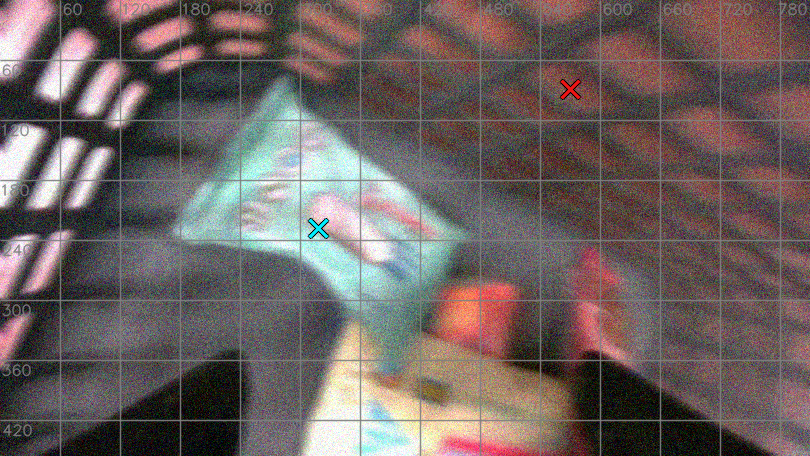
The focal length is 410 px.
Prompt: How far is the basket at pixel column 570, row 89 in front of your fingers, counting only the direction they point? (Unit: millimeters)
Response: Approx. 75mm.

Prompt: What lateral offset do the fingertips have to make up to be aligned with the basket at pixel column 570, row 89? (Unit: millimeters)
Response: 56mm to the right or so.

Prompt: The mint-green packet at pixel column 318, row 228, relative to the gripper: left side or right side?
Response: Left, that's it.

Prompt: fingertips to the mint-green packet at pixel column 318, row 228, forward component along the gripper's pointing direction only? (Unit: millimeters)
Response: Around 100mm to go.

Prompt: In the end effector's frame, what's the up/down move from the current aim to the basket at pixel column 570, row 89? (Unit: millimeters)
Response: You need 54mm up.

